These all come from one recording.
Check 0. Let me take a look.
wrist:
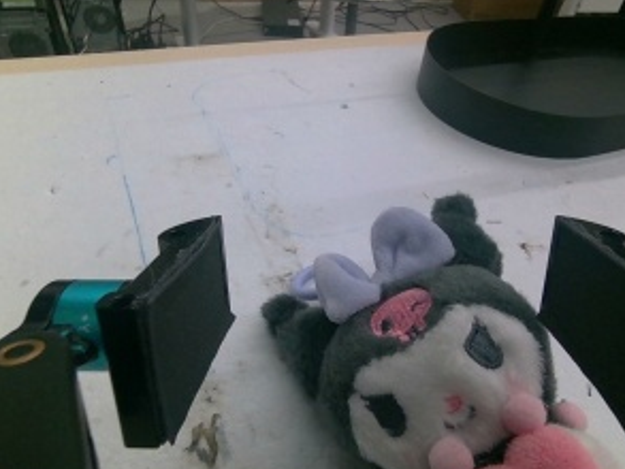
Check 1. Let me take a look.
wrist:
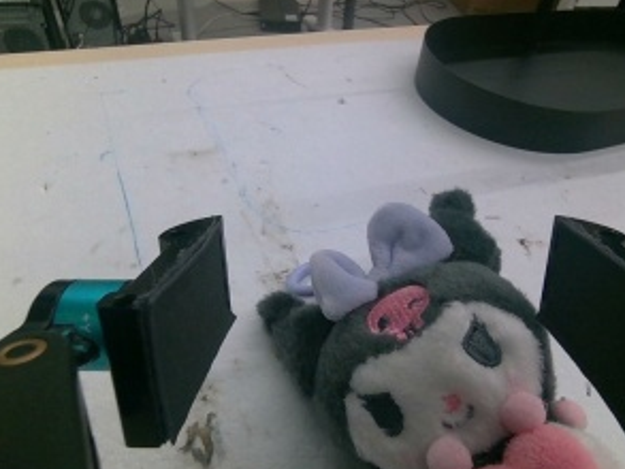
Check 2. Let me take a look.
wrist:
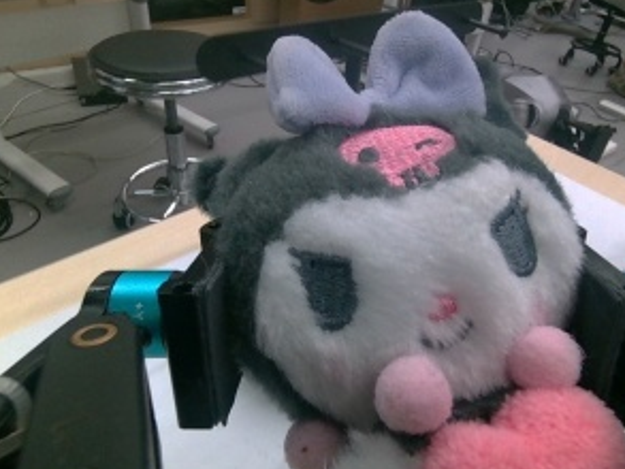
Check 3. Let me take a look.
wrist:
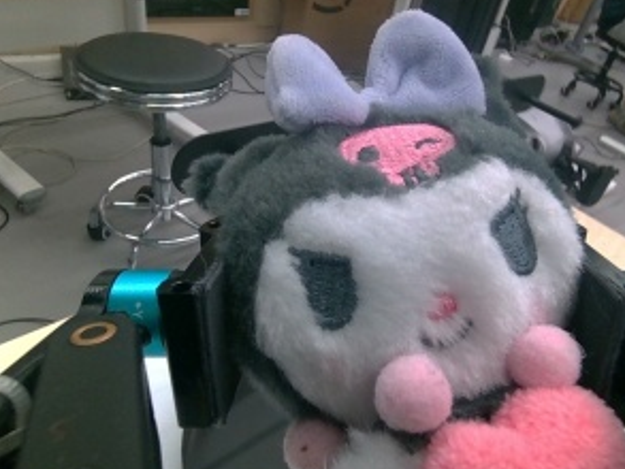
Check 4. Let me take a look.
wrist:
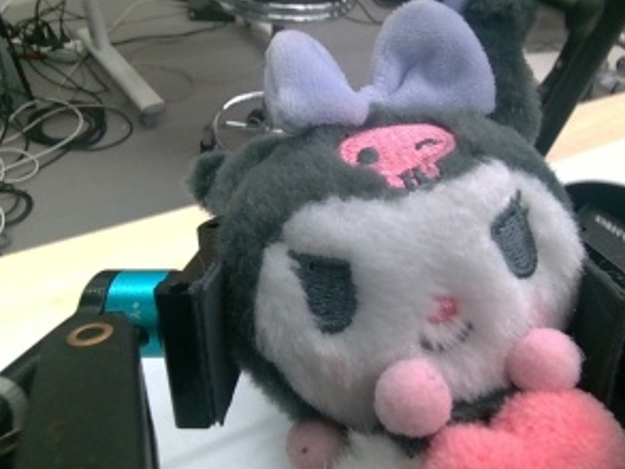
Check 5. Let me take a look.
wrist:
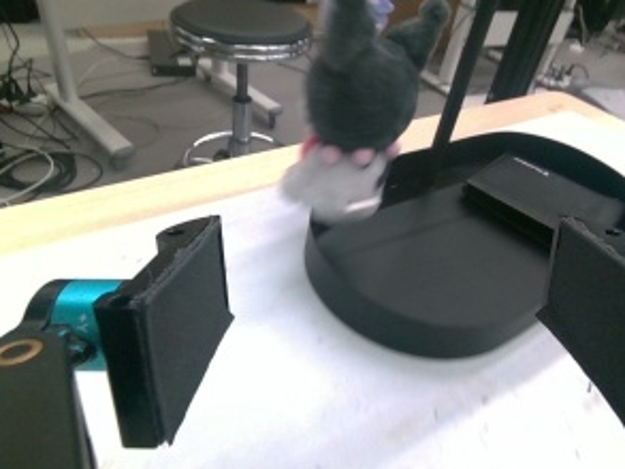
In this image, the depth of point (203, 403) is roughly 22 cm.
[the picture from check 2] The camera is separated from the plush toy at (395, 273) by 7 cm.
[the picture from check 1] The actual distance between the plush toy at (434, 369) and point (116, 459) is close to 10 cm.
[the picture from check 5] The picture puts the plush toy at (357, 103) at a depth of 23 cm.
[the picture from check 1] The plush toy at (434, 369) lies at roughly 11 cm from the camera.
